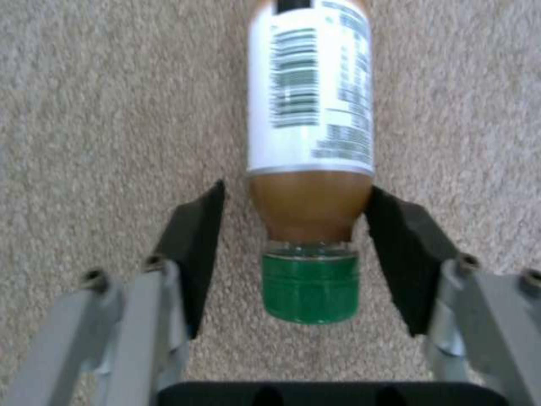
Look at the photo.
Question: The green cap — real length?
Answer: Best guess, 0.036 metres.

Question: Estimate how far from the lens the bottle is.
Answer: It's 0.101 metres away.

